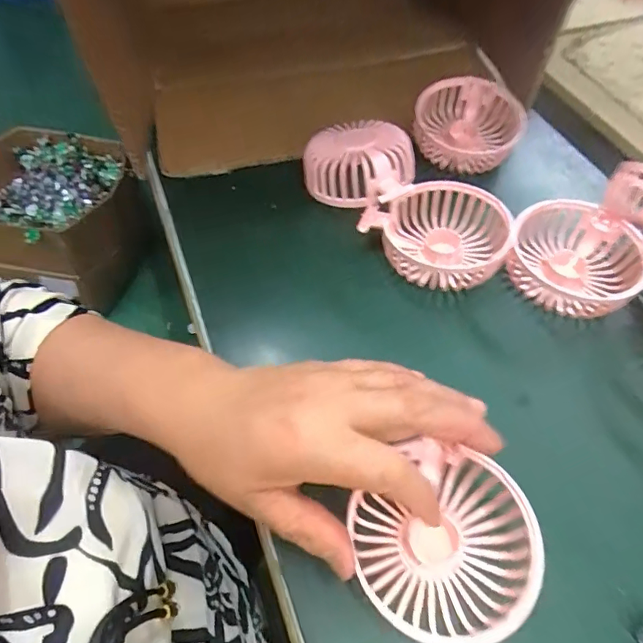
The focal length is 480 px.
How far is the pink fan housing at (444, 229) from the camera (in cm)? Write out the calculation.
Opposite edges: (357, 228), (513, 228)
Physical size ≈ 11.6 cm
Apparent size = 513 - 357 = 156 px
Depth = focal length · physical size / apparent size = 480 · 11.6 / 156 = 35.7 cm
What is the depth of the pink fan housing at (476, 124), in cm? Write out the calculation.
Opposite edges: (412, 124), (525, 124)
Physical size ≈ 10.0 cm
Apparent size = 525 - 412 = 113 px
Depth = focal length · physical size / apparent size = 480 · 10.0 / 113 = 42.5 cm
